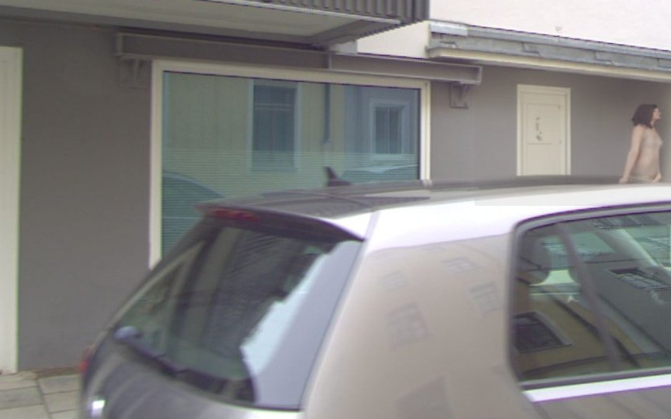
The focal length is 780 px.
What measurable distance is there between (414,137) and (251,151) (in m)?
1.40

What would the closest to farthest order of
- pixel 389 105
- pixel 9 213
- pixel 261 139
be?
pixel 9 213, pixel 261 139, pixel 389 105

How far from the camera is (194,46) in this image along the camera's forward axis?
566cm

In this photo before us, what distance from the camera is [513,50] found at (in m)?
6.81

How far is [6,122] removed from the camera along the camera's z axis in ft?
17.1

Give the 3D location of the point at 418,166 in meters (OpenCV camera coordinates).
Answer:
(0.71, -0.35, 6.67)

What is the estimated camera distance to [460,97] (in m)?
6.82

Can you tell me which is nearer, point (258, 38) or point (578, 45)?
point (258, 38)

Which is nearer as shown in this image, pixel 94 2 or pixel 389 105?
pixel 94 2

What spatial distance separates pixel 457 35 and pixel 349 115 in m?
1.18

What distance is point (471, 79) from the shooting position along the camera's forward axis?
6.69m

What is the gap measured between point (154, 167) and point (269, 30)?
129cm

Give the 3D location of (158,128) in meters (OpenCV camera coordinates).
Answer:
(-1.30, -0.58, 5.91)

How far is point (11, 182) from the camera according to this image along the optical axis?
5281mm

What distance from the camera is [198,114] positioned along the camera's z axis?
240 inches

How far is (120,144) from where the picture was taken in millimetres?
5553

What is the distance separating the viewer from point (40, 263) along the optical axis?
533cm

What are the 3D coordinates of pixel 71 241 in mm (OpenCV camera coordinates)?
(-1763, 199, 5431)

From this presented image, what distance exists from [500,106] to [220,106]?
8.35 ft

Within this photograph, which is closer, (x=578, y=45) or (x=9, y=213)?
(x=9, y=213)

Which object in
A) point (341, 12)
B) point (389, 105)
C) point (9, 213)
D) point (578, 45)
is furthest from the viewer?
point (578, 45)

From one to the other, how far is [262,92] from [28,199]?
192cm

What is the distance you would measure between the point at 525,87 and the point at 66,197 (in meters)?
4.11
